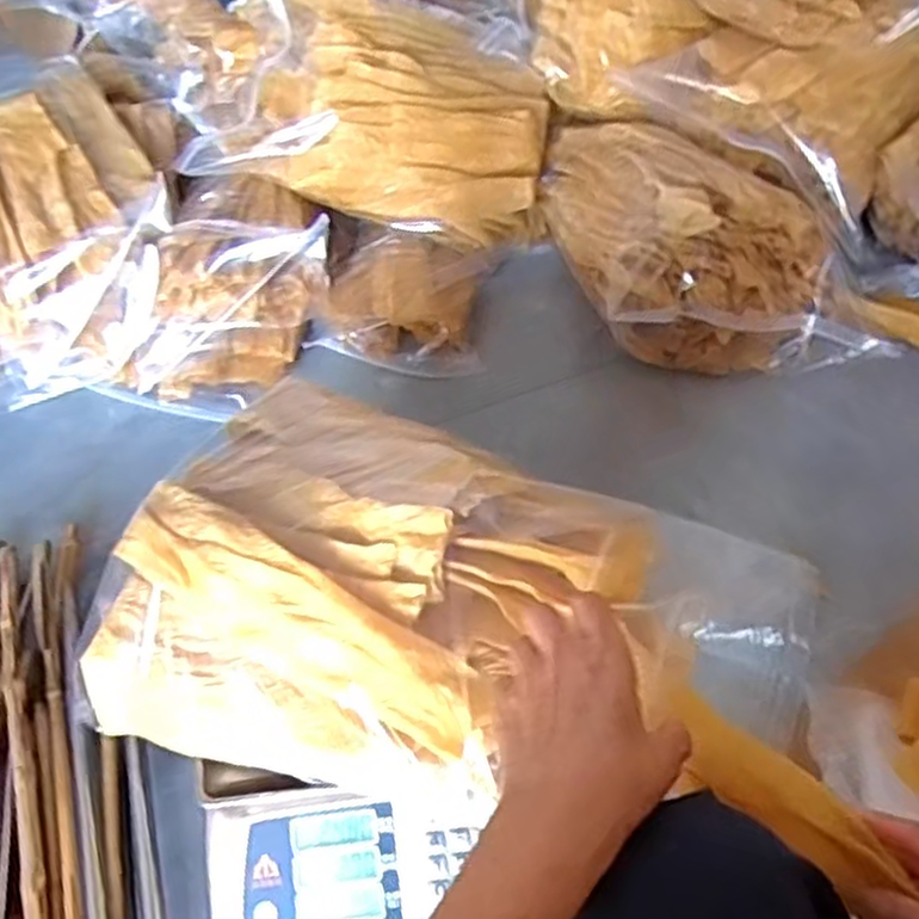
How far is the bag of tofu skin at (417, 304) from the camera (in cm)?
119.3
